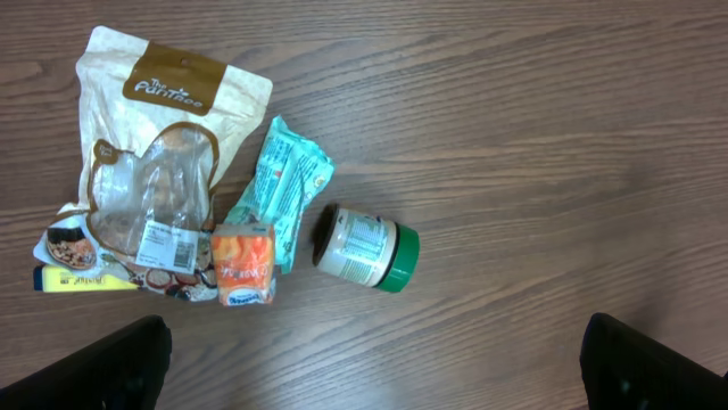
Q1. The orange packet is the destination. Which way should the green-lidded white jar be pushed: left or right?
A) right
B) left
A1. B)

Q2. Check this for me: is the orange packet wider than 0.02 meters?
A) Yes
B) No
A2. A)

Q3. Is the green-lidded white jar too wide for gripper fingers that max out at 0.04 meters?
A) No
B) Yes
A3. B)

